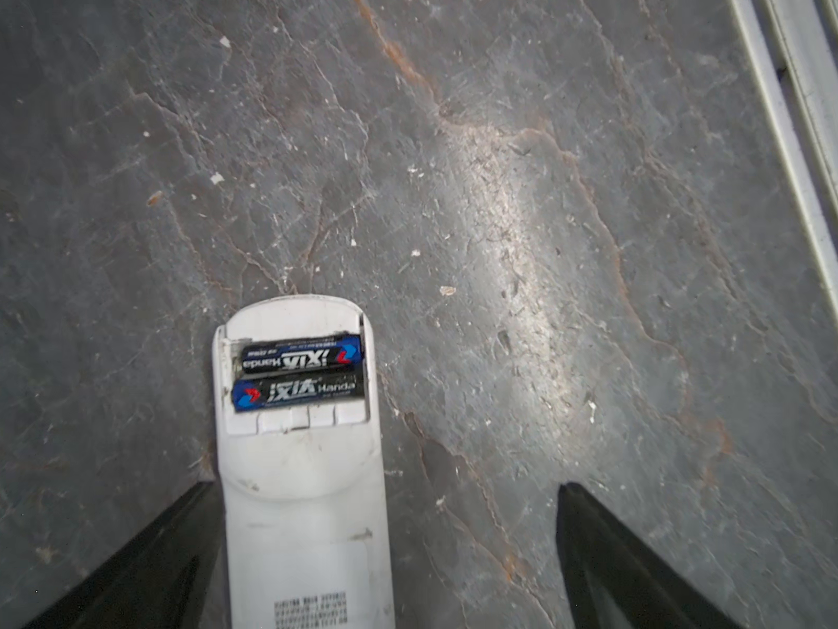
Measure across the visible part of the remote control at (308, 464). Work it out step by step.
True size ≈ 5.5 cm
Edges: (218, 471), (382, 459)
Apparent size = √((382 - 218)² + (471 - 459)²) = 164 px
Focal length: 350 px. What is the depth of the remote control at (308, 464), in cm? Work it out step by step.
Depth = focal length × true size / apparent size = 350 × 5.5 / 164 = 11.7 cm
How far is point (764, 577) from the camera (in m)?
0.14
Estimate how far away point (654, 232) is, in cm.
15.0
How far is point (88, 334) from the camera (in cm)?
13.4
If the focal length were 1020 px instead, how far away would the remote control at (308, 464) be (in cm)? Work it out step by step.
Depth = focal length × true size / apparent size = 1020 × 5.5 / 164 = 34.2 cm
